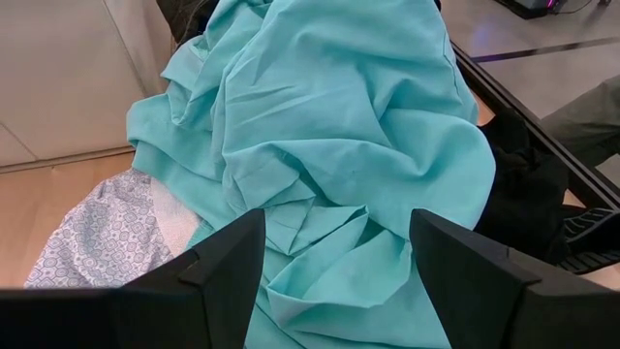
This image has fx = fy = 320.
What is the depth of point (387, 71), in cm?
21.6
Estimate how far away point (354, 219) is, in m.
0.22
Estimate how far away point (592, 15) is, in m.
2.55
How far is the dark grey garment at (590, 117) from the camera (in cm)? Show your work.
Real size ~ 19.2 cm
Opposite edges: (578, 97), (613, 154)
Size in the image = sqrt((613 - 578)**2 + (154 - 97)**2) = 67 px
Distance = focal length * real size / size in the image = 320 * 19.2 / 67 = 91.7 cm
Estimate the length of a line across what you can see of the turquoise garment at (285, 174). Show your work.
Real size ~ 26.4 cm
Opposite edges: (150, 174), (493, 174)
Size in the image = 493 - 150 = 343 px
